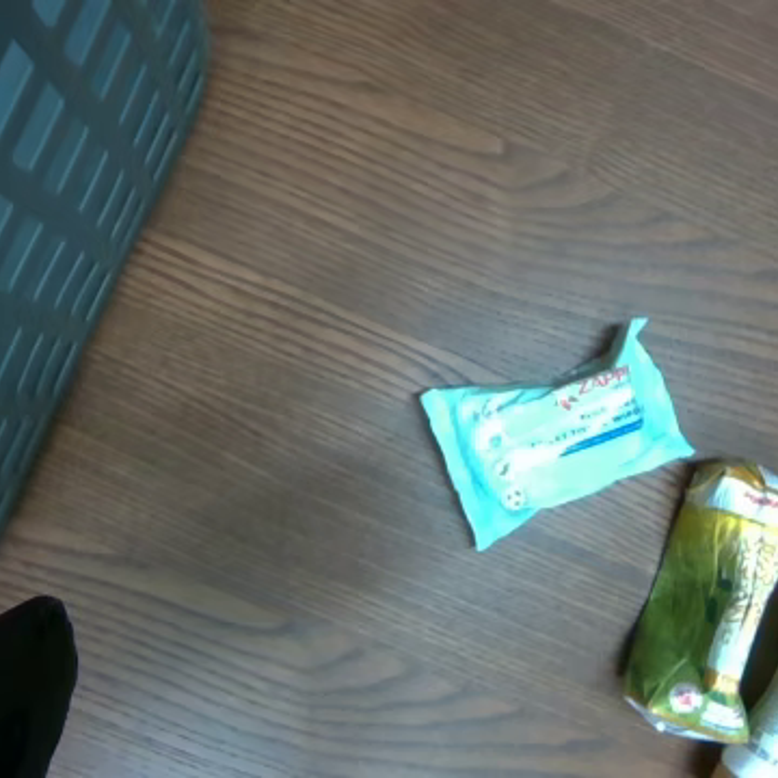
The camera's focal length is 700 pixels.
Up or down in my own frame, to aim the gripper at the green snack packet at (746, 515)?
down
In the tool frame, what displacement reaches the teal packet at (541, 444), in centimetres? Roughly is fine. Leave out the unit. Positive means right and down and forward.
5, 10, 23
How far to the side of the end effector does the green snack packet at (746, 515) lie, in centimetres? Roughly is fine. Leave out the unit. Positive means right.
16
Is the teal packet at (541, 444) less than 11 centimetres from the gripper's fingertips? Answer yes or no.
No
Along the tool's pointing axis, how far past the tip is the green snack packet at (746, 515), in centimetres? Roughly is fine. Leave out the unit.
21
